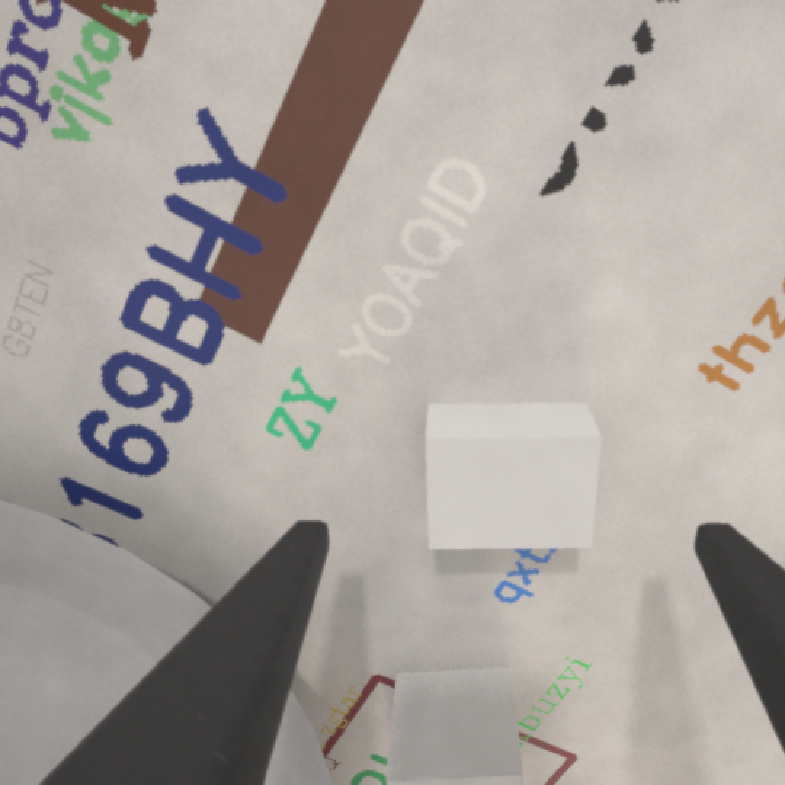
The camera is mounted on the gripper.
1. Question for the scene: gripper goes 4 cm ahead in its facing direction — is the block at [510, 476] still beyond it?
no
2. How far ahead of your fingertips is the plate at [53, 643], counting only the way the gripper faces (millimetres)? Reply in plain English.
In the pointing direction, the distance still to close between the jaws and the plate at [53, 643] is 28 mm.
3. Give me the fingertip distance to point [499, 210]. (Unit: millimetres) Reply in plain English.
Point [499, 210] sits 76 mm from the gripper's fingertips.
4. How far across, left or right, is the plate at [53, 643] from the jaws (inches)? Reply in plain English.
Relative to the jaws, the side-to-side position of the plate at [53, 643] is 5.4 in to the left.
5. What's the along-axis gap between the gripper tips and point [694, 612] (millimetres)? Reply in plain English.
The approach depth from the fingertips to point [694, 612] is about 36 mm.
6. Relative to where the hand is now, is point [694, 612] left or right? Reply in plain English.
Point [694, 612] lies to the gripper's right.
